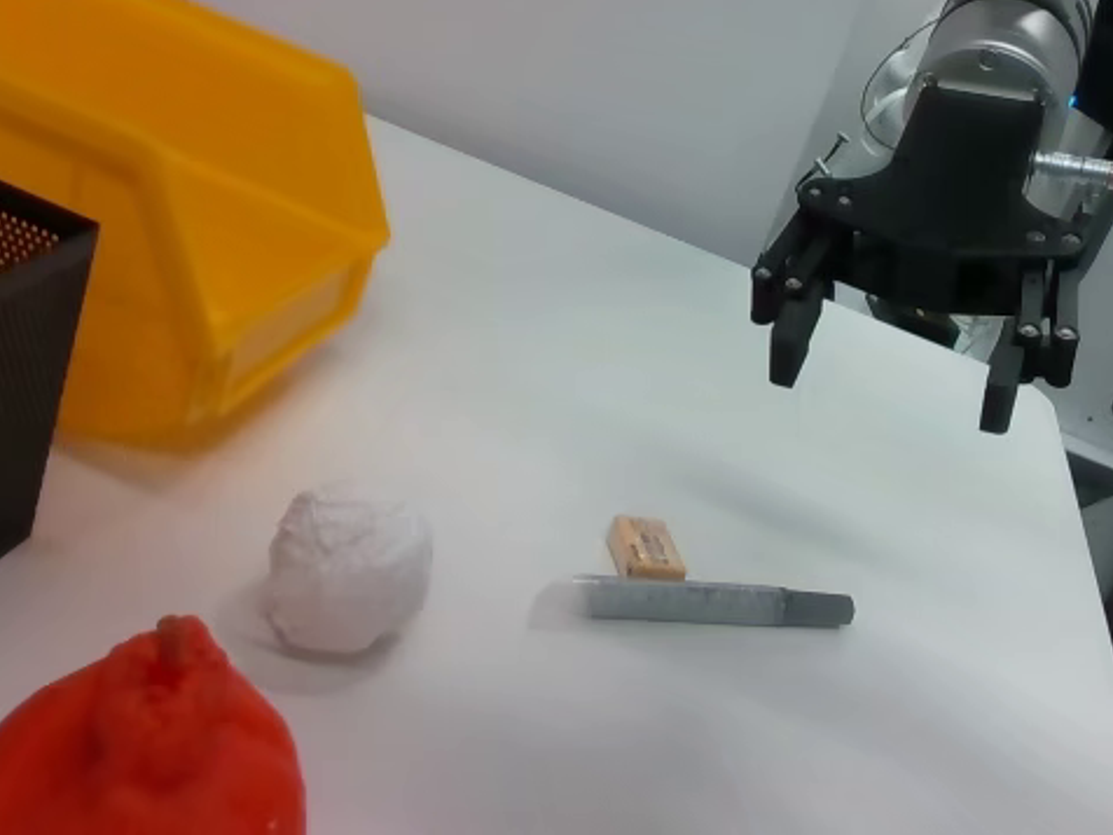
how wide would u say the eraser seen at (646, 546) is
Around 2.6 cm
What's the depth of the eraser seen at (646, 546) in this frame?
Around 53.6 cm
